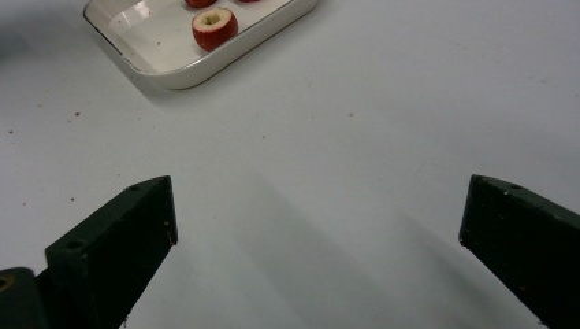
closer to camera (pixel (223, 23) vs pixel (426, 233)): Pixel (426, 233)
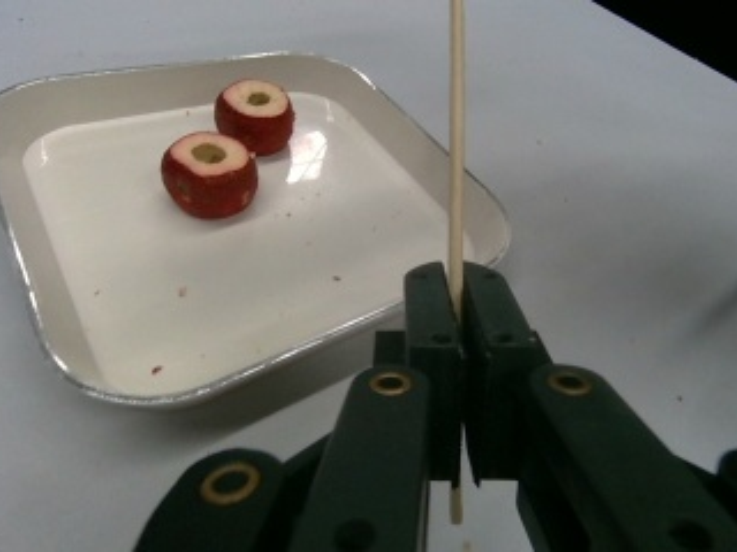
closer to camera (pixel (270, 290) vs pixel (26, 120)): Pixel (270, 290)
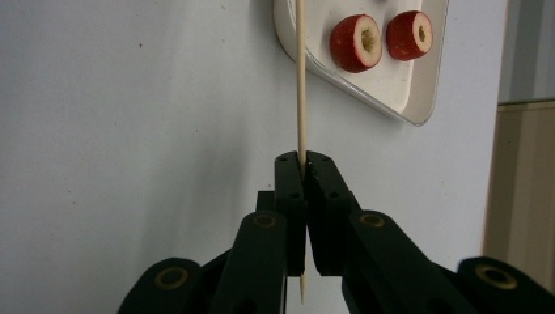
closer to camera (pixel (526, 226) vs pixel (363, 148)): Pixel (363, 148)
